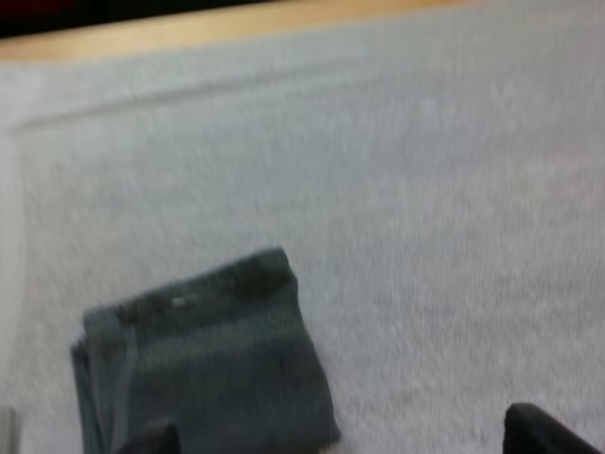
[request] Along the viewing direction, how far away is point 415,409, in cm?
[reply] ~38.5 centimeters
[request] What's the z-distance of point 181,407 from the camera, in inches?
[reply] ~14.1 inches
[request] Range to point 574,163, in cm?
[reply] ~47.6 centimeters
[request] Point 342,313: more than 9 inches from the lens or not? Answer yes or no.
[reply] yes
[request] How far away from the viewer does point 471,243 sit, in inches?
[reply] ~17.6 inches
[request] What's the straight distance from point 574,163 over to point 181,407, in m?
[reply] ~0.358 meters
